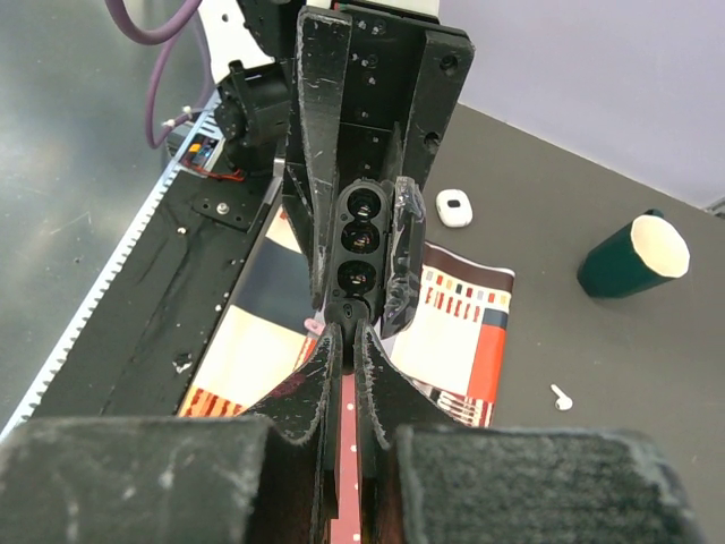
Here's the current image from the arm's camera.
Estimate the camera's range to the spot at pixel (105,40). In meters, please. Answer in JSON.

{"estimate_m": 0.575}

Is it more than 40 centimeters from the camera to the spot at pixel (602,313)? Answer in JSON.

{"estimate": true}

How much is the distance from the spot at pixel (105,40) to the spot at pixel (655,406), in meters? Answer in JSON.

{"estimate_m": 0.866}

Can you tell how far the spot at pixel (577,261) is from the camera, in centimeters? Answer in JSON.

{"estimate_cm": 63.7}

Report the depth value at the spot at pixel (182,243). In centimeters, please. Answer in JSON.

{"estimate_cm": 49.3}

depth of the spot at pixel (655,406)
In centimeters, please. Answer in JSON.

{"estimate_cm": 57.6}

